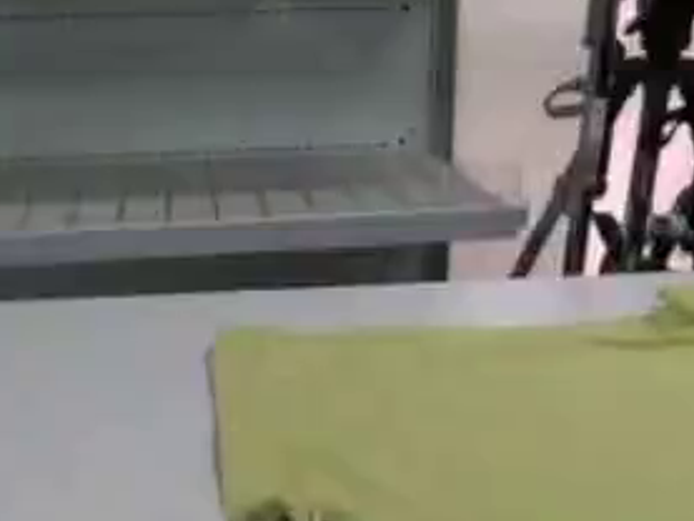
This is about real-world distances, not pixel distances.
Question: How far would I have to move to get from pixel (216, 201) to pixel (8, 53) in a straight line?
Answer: 0.415 meters.

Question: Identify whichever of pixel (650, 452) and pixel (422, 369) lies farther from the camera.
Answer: Pixel (422, 369).

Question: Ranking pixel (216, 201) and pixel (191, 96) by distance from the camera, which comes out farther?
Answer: Pixel (191, 96).

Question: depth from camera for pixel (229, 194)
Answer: 1.070 meters.

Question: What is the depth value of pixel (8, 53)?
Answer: 1.177 meters.

